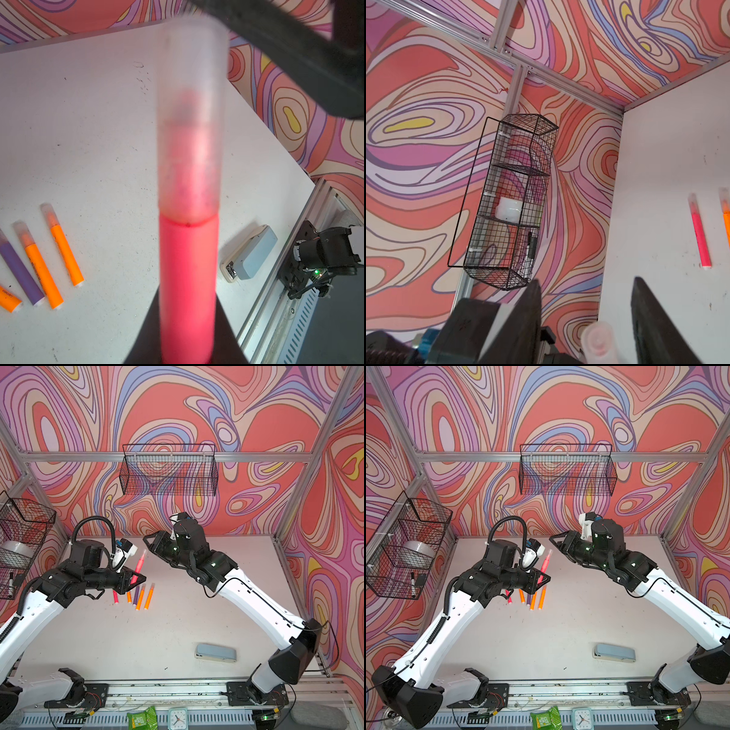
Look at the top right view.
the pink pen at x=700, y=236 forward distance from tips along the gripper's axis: 27.0cm
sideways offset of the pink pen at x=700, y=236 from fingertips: right by 23.6cm
